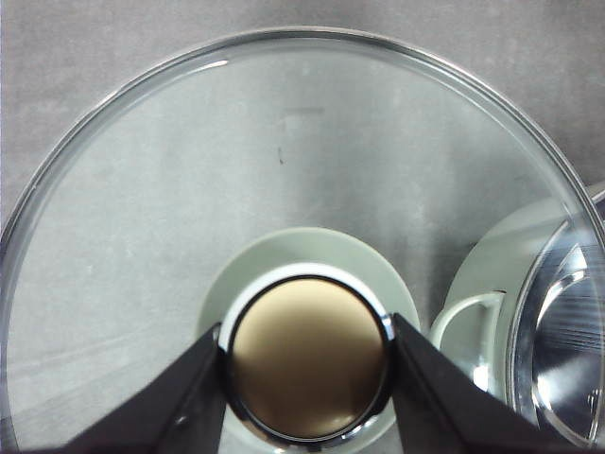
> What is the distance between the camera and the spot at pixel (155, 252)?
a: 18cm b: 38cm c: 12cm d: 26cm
b
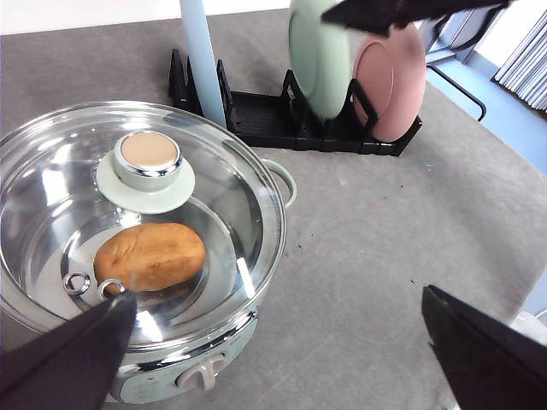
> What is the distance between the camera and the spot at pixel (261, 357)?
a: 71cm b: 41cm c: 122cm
b
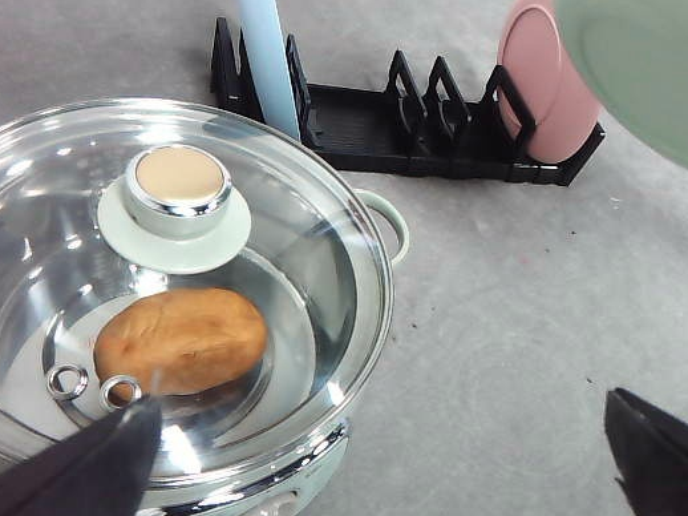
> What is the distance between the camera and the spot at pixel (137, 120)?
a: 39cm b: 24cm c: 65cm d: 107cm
a
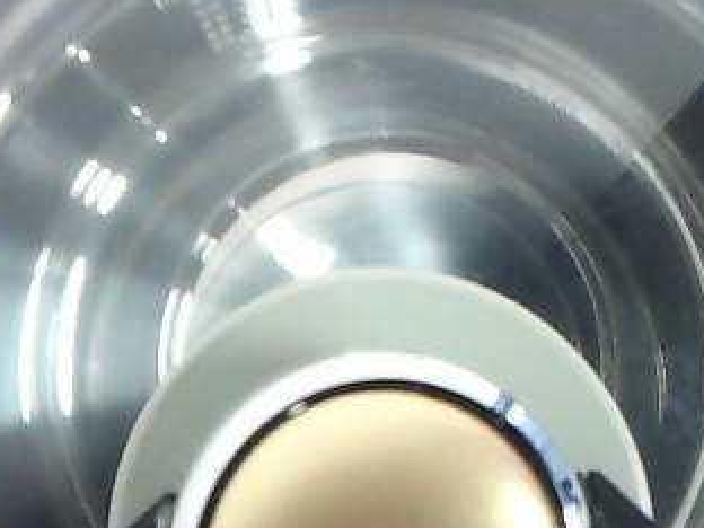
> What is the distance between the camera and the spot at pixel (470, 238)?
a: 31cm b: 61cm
a
